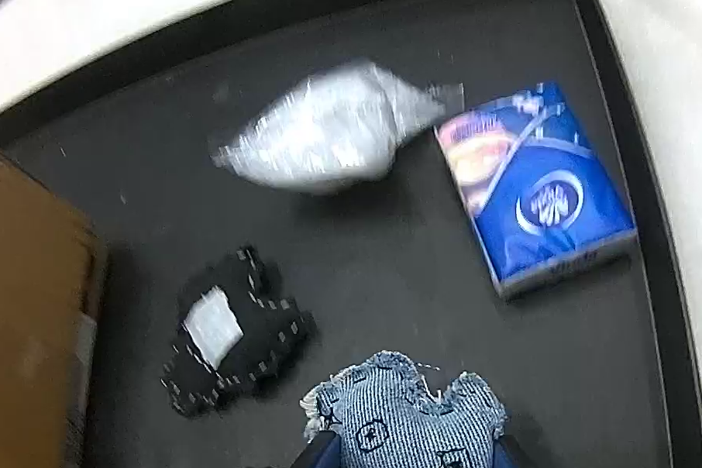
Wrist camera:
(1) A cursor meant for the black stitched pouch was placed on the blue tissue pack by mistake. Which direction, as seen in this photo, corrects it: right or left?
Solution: left
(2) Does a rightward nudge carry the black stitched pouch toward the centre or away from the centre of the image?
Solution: toward the centre
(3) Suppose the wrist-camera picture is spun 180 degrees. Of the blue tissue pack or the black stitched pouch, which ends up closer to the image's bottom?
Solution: the blue tissue pack
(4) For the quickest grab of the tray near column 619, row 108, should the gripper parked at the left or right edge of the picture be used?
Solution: right
